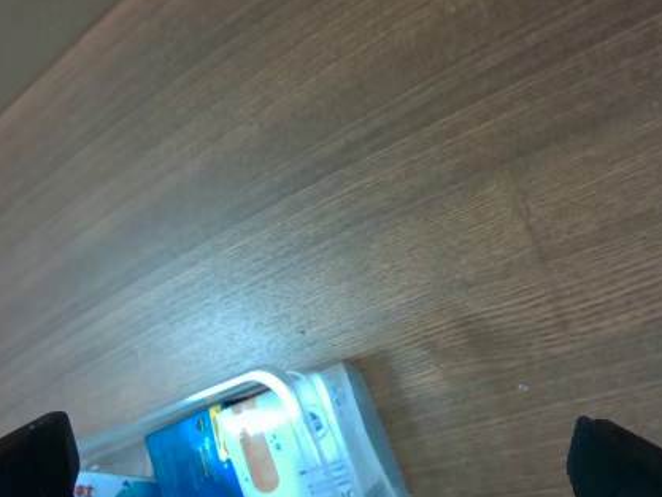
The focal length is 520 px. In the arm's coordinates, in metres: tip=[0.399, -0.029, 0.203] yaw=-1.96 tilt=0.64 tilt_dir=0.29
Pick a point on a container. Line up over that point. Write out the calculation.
Container: at (297, 416)
Going straight down, the gripper lands at: (502, 333)
Offset right in the image ≈ -0.106 m
Offset up in the image ≈ -0.048 m
Image right, in the arm's axes = (cos(yaw), sin(yaw)) = (cos(-1.96), sin(-1.96)) = (-0.379, -0.925)
Image up, in the arm's axes = (-sin(yaw), cos(yaw)) = (0.925, -0.379)
Move = offset right × image right + offset up × image up = -0.106 × (-0.379, -0.925) + (-0.048) × (0.925, -0.379) = (-0.004, 0.116) m
Goal = tip + move = (0.399, -0.029) + (-0.004, 0.116) = (0.395, 0.087) m
Length of the move = √((-0.004)² + 0.116²) = 0.116 m
Already lined up (within 0.02 m)? 0.116 ≥ 0.02, so no
